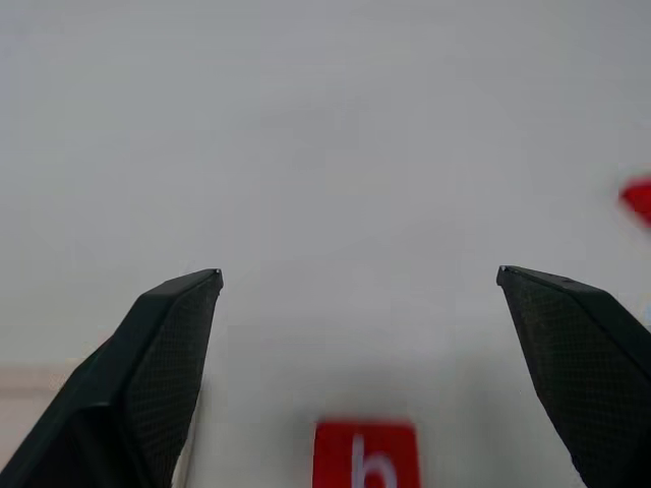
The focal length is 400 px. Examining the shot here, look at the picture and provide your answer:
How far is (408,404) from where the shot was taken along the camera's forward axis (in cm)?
12.2

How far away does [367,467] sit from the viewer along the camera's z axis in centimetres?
10.8

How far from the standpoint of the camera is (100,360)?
0.061m

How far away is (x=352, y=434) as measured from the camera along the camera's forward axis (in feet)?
0.373

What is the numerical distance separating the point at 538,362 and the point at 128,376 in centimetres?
8.0

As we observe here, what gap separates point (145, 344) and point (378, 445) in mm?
76

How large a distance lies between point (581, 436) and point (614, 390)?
0.54 inches

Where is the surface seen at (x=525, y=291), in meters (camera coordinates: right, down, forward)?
(0.047, 0.011, 0.092)

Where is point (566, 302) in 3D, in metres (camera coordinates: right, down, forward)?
(0.047, 0.011, 0.075)

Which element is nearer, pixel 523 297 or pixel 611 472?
pixel 611 472

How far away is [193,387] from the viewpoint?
0.084 meters

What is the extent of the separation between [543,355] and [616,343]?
0.022 meters

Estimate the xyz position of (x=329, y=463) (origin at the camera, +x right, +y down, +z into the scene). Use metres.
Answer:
(0.002, 0.060, 0.109)

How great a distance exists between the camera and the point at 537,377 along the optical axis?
0.283 ft

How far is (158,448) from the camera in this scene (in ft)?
0.216

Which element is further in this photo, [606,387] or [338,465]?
[338,465]

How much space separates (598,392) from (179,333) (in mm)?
74

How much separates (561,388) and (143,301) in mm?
81

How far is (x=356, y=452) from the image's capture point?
0.362 feet

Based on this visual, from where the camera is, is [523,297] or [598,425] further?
[523,297]

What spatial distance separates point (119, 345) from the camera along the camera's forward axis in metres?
0.063
